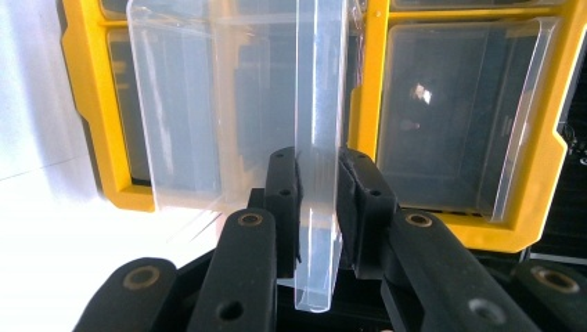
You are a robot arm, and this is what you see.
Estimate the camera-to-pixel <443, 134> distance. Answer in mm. Pixel <443, 134> sits about 189 mm away.
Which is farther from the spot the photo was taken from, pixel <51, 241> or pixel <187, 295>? My answer is pixel <51, 241>.
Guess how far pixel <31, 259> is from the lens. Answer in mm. Pixel <31, 259> sits about 195 mm away.
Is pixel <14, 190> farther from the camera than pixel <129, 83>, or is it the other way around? Looks like pixel <129, 83>.
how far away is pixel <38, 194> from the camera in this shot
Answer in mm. Approximately 197 mm.
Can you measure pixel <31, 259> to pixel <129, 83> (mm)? It comes to 133 mm.
